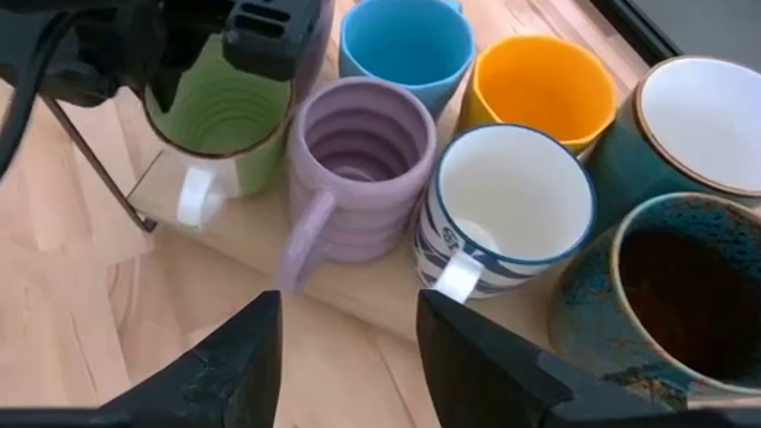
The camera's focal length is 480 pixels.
Q1. Which direction in the picture, left or right, would the green mug at (x=219, y=113) travel if it were pushed directly away from the gripper? Format: JSON
A1. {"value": "left"}

Q2. Listing them right to left as the camera sees them, which should I name first, the green mug at (x=219, y=113) or the dark brown mug at (x=694, y=282)? Format: JSON
A2. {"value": "the dark brown mug"}

Q3. To reach the lilac mug at (x=358, y=152) starting at the dark brown mug at (x=694, y=282), which would be the wrong way to move in the image, left or right? Format: JSON
A3. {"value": "right"}

